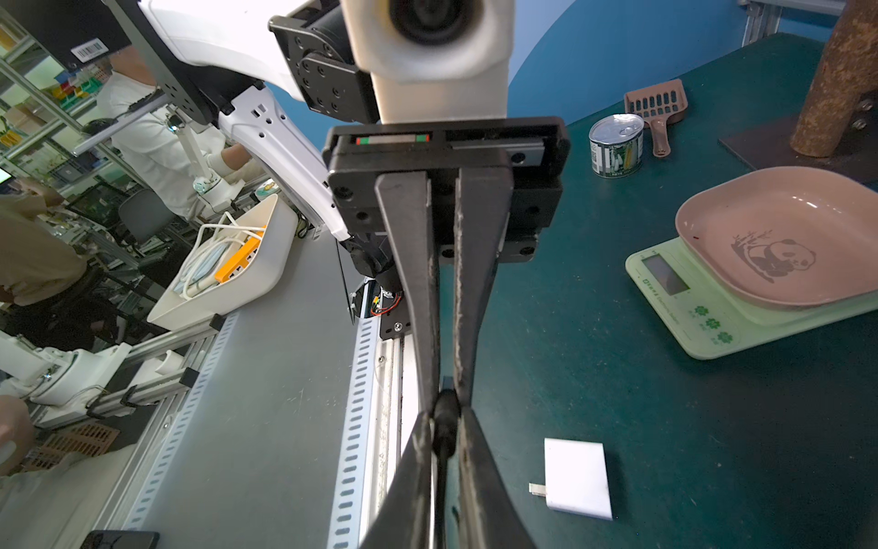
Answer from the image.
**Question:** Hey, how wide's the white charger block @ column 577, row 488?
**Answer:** 51 mm

